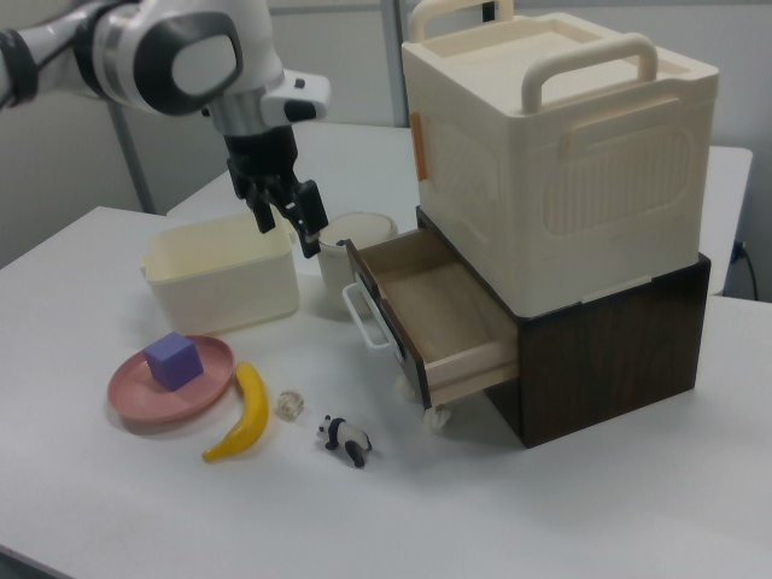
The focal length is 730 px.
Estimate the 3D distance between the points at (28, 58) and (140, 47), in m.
0.114
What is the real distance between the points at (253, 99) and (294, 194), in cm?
11.2
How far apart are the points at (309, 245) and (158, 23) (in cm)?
30.4
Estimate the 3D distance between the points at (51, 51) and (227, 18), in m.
0.167
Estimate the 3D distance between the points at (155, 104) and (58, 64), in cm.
11.4
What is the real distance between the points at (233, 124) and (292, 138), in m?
0.076
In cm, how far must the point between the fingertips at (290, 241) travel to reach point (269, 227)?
4.4
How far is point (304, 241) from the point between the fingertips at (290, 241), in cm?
5.6
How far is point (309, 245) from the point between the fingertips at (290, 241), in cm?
5.7
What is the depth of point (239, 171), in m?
0.817
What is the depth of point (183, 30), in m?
0.649
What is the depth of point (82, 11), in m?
0.699
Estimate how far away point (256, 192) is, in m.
0.861
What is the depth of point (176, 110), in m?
0.678
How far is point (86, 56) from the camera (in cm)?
68.2
